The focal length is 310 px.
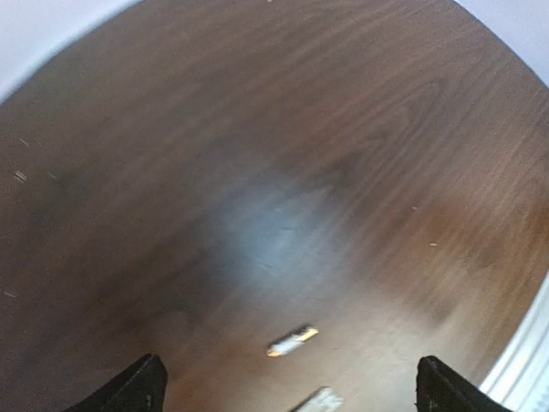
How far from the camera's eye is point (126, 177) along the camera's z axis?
0.291 meters

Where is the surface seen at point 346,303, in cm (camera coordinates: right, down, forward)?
(6.4, 8.7, 26.1)

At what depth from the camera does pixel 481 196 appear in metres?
0.299

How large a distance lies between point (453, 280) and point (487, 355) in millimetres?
98

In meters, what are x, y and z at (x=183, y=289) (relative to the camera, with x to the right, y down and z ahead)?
(-0.082, 0.074, 0.260)

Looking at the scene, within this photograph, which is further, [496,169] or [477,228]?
[496,169]

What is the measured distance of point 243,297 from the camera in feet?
0.852

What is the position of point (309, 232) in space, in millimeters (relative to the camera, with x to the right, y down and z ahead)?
(32, 25, 280)

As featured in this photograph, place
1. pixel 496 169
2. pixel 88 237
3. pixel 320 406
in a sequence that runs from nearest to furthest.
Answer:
pixel 320 406 < pixel 88 237 < pixel 496 169

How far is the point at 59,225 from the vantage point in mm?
273

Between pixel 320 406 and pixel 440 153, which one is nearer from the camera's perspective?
pixel 320 406

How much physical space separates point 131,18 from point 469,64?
1.683 ft

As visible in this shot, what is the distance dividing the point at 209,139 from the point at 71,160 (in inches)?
6.49

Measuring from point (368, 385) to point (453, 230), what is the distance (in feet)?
0.590

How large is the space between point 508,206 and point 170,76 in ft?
1.435

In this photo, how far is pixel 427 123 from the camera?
326 mm

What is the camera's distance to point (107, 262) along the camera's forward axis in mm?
264

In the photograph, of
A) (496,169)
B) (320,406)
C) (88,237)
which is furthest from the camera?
(496,169)

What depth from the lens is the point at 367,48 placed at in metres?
0.359

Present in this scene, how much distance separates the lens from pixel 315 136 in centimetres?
31.2

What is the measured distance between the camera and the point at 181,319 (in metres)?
0.251

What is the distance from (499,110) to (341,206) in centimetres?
29.6
